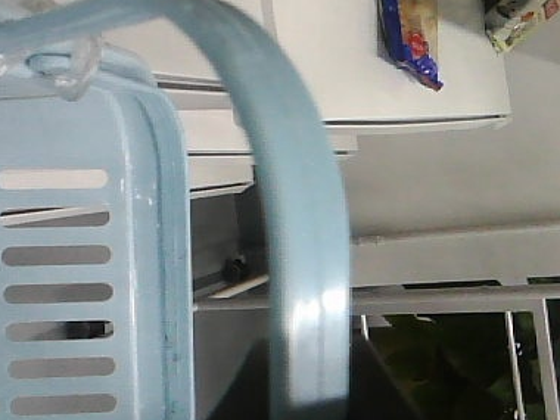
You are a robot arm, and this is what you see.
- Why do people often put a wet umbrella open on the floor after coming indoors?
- Leaving it open lets air reach the fabric so it dries faster and doesn't get musty.
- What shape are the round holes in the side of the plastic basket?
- The holes aren't round; they are long slots with rounded ends.
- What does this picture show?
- It shows a close view of a light blue slotted plastic basket and its handle, with white furniture, packages and a barred opening with greenery behind.
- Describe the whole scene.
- A pale blue plastic basket with slots fills the left side, and its curved handle arches across the middle of the view. Behind it are white furniture surfaces with a couple of packages near the top, along with a pale wall. At the lower right, metal bars stand in front of dark green foliage.
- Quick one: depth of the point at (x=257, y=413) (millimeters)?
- 99 millimetres
